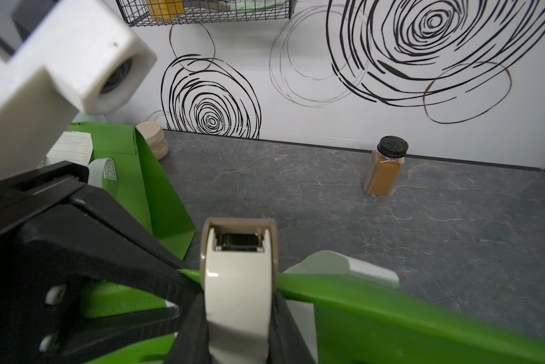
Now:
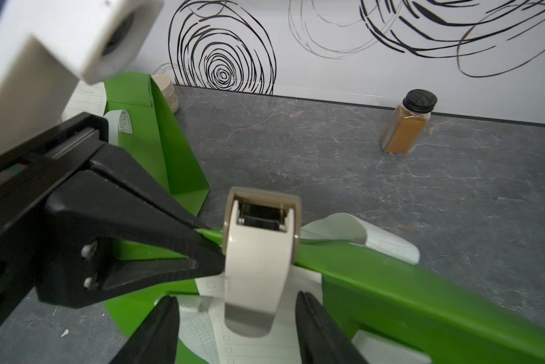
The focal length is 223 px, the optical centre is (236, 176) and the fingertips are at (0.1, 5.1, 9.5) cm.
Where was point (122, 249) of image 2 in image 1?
[92, 302]
